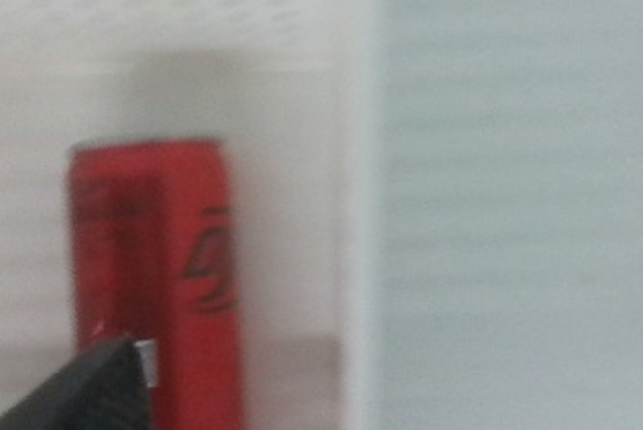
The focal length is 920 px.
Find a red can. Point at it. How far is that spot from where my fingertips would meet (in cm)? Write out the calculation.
Where the fingertips would meet: pixel (440, 401), depth ≈ 11.9 cm
Red can: pixel (155, 312), depth ≈ 28.2 cm
Forward = object depth − fingertip depth = 28.2 − 11.9 = 16.3 cm
Right of the fingertips ≈ -8.2 cm
Down from the fingertips ≈ 1.5 cm
Distance = √(forward² + right² + down²) = √(16.3² + (-8.2)² + 1.5²) = 18.3 cm
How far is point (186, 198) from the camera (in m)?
0.29
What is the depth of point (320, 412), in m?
0.35
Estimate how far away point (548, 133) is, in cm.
37.0
